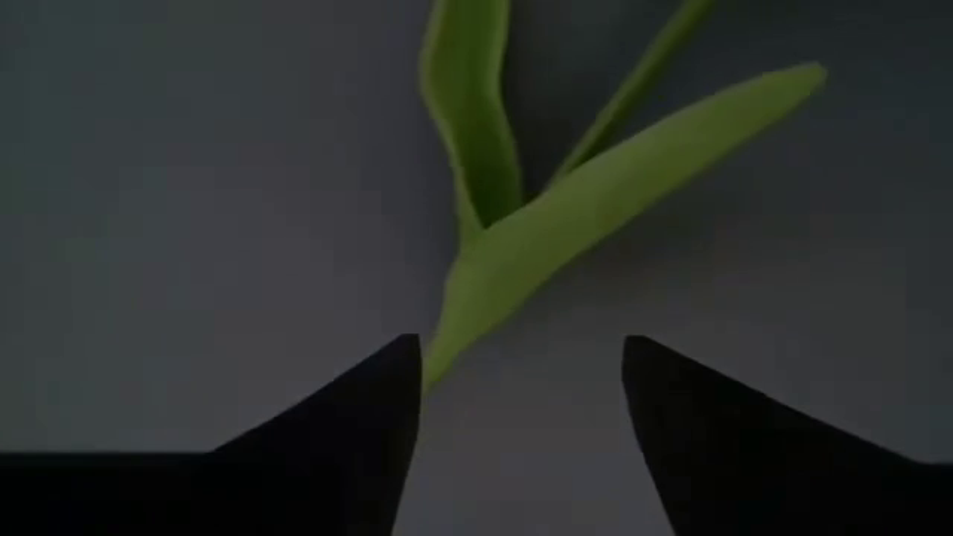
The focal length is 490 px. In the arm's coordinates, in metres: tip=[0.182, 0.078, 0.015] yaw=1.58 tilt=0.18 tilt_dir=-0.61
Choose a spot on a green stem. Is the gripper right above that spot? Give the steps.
Green stem: pixel (499, 244)
Going straight down, the gripper lands at: (530, 281)
Offset right in the picture ≈ -0.008 m
Offset up in the picture ≈ 0.020 m
Picture right, in the arm's axes = (cos(yaw), sin(yaw)) = (cos(1.58), sin(1.58)) = (-0.009, 1.000)
Picture up, in the arm's axes = (-sin(yaw), cos(yaw)) = (-1.000, -0.009)
Move = offset right × picture right + offset up × picture up = -0.008 × (-0.009, 1.000) + 0.020 × (-1.000, -0.009) = (-0.020, -0.008) m
New position = tip + move = (0.182, 0.078) + (-0.020, -0.008) = (0.162, 0.070) m
Length of the move = √((-0.020)² + (-0.008)²) = 0.022 m
Lined up (within 0.02 m)? 0.022 ≥ 0.02, so no
